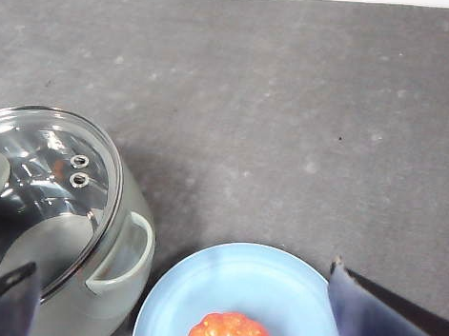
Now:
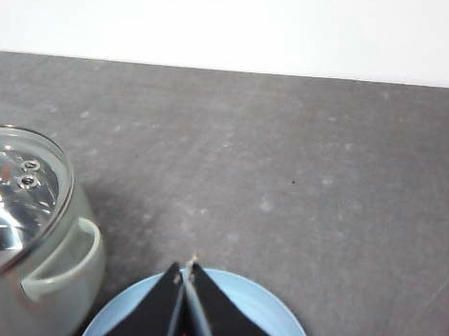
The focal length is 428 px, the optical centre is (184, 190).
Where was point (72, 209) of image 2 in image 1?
[124, 204]
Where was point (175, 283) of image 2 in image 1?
on the gripper
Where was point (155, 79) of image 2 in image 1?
[190, 11]
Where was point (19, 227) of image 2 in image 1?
[71, 200]
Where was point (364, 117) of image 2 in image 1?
[421, 56]
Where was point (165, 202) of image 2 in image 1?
[207, 163]
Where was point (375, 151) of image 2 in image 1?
[430, 100]
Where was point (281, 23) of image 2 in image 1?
out of view
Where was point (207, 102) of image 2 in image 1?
[247, 40]
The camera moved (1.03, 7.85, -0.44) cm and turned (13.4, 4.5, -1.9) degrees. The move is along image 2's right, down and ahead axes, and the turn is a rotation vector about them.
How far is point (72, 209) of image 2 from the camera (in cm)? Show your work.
In image 1: (124, 204)
Lens distortion: small
With the camera's turn undone = (124, 204) rotated by (-13.4, -4.5, 1.9) degrees = (84, 305)
Disparity in y = 305 - 209 = 96 px
Pixels from centre = 305 - 190 = 115 px
Depth = (focal length * move down - pixels from centre * move ahead) / disparity = (428 * 7.85 - 115 * (-0.44)) / 96 = (3359.8 - (-50.6)) / 96 = 3410.4 / 96 = 35.5 cm
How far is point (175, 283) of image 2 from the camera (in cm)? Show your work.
In image 1: it moves with the camera, so can't triangulate
Estimated depth ~ 11.2 cm
